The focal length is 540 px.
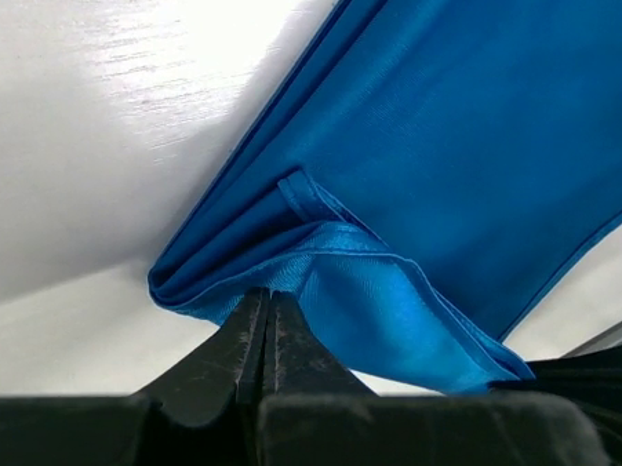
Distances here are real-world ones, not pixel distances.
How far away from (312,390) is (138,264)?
3.62 inches

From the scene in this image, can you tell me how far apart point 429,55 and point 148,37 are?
89mm

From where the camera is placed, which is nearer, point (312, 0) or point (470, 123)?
point (312, 0)

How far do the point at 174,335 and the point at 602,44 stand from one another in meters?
0.194

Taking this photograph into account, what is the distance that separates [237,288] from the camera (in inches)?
6.27

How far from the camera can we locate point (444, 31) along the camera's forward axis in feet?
0.545

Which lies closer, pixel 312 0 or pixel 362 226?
pixel 312 0

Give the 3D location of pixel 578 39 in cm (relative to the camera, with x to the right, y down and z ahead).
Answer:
(9.9, -7.2, 20.3)

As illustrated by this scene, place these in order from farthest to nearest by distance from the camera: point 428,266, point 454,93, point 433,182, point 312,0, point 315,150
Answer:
point 428,266 > point 433,182 > point 454,93 > point 315,150 > point 312,0

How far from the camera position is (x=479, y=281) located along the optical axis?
0.267 metres

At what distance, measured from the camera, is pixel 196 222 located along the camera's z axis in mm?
154

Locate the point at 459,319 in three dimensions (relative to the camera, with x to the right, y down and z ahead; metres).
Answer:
(0.063, 0.036, 0.229)

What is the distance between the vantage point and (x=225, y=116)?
142 mm

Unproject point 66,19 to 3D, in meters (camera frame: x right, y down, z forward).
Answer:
(-0.050, -0.044, 0.109)

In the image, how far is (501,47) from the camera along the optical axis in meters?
0.183

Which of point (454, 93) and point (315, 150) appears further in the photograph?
point (454, 93)

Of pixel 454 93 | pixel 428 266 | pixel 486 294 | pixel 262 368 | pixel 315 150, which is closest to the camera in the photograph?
pixel 262 368

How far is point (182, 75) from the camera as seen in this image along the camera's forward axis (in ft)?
0.424

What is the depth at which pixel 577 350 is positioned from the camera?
1.437 ft

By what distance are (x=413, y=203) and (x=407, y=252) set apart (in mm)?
24

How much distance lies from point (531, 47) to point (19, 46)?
0.162 m

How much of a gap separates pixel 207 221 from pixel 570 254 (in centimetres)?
22.6

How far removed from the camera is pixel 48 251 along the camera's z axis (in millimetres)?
135
